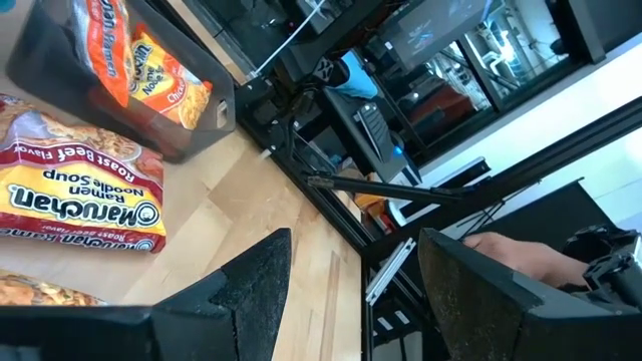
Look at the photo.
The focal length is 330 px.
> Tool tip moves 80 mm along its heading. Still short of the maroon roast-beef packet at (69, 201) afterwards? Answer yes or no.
Yes.
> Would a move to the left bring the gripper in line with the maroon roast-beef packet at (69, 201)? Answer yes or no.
Yes.
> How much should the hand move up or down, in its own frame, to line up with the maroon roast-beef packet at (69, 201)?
35 mm down.
